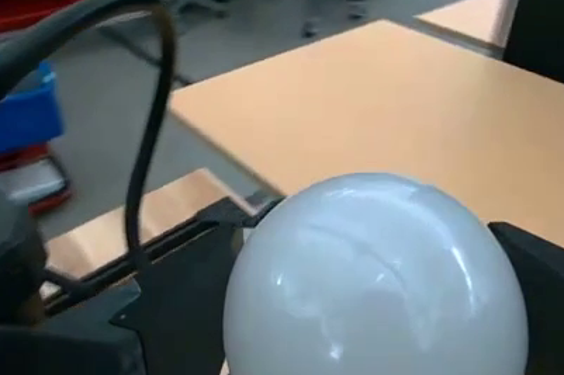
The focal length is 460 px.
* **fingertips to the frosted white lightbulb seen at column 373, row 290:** 37 mm
